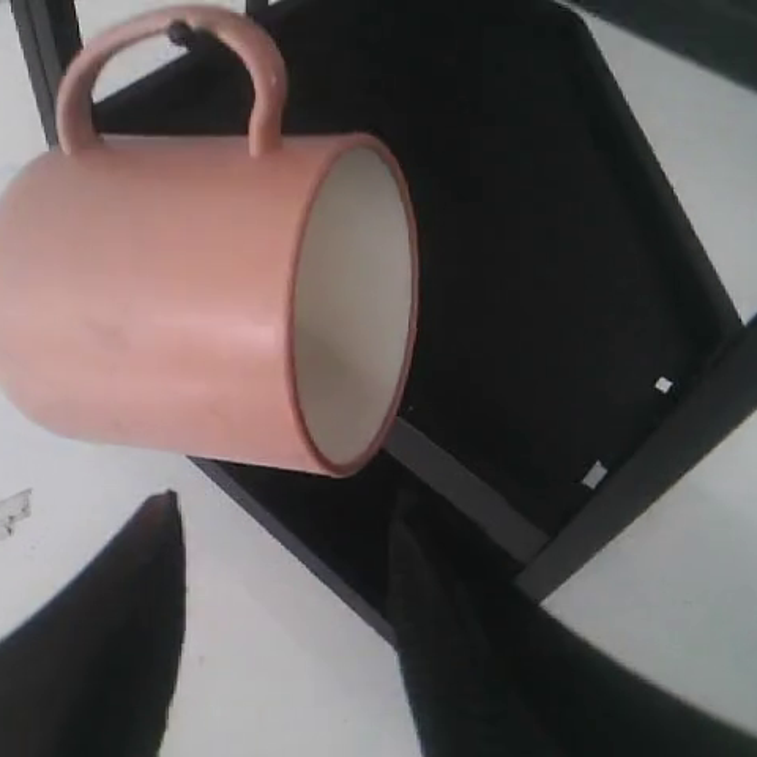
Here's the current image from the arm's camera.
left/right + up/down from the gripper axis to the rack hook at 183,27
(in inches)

0.8 inches to the left; 3.0 inches up

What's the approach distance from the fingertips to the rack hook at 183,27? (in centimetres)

7.0 centimetres

